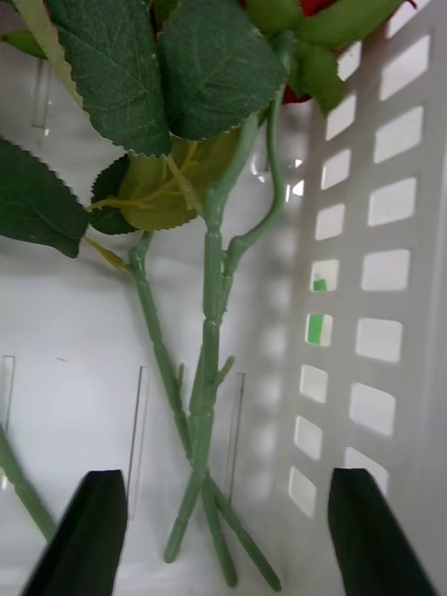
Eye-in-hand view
**Say which is nearer to the lens: the point at (277, 424) or the point at (34, 285).**
point at (34, 285)

**The point at (152, 228) is how far from the point at (17, 91), in millimeters?**
91

**What distance is there between the point at (370, 244) and the point at (101, 477), in millimeters?**
128

